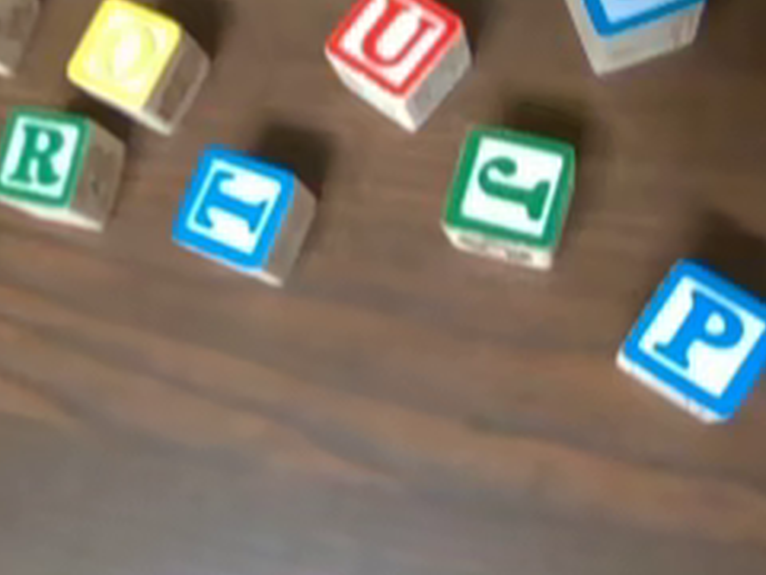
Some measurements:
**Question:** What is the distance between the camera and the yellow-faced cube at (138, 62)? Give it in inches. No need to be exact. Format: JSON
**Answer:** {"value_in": 13}

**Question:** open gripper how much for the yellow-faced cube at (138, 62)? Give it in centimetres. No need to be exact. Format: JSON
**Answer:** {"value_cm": 4}

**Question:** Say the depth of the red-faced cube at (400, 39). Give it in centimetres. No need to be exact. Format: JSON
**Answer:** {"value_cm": 30}

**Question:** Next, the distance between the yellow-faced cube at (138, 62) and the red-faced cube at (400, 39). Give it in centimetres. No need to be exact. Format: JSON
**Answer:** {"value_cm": 8}

